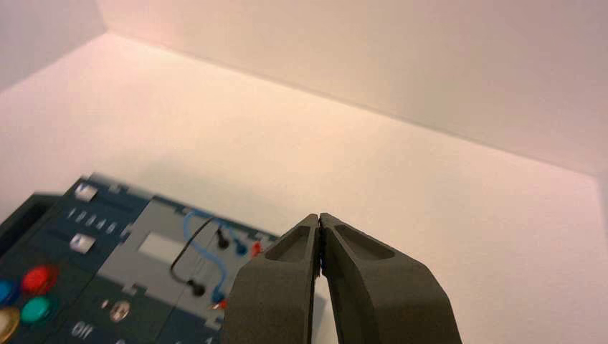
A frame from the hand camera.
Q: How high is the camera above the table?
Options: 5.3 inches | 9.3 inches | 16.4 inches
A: 16.4 inches
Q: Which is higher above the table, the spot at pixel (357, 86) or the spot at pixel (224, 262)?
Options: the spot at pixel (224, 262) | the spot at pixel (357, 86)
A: the spot at pixel (224, 262)
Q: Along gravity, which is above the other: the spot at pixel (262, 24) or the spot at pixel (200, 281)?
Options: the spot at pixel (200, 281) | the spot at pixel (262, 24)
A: the spot at pixel (262, 24)
